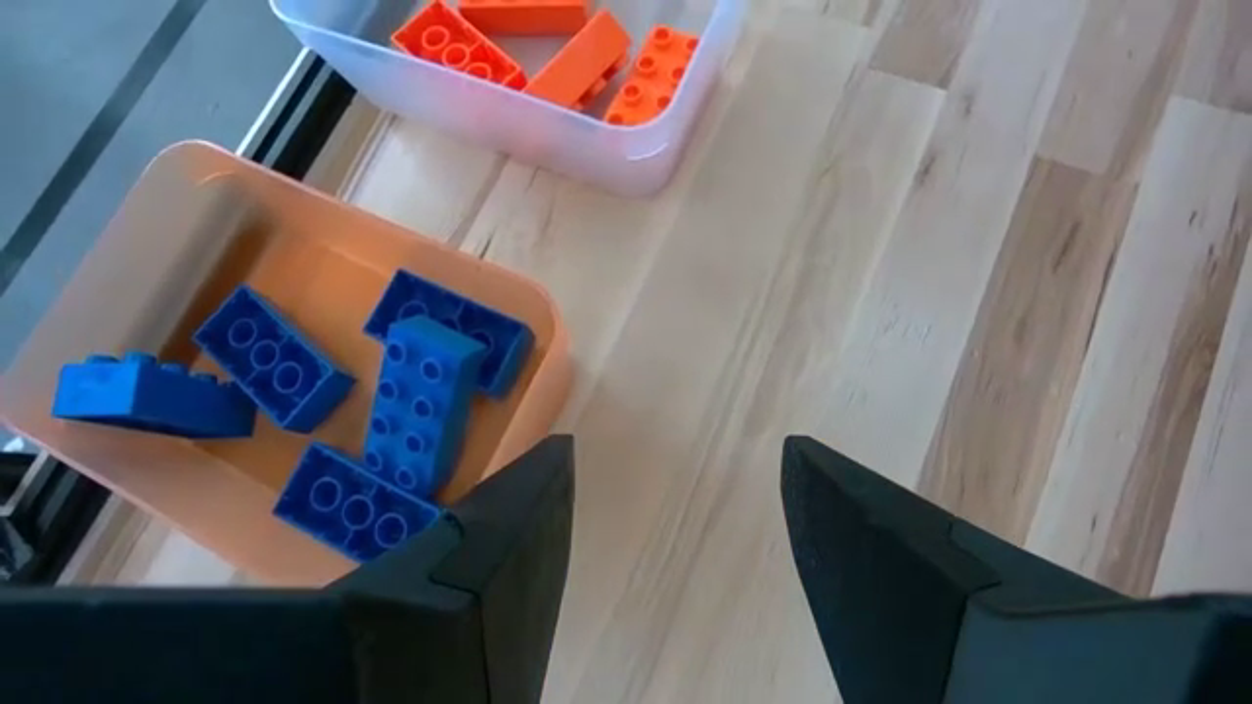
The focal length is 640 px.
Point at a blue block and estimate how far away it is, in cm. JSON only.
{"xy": [255, 343], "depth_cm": 27.2}
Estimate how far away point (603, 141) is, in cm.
24.4
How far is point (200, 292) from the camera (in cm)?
28.9
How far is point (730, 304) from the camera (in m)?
0.280
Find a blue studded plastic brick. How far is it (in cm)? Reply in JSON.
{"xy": [141, 394], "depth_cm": 22.8}
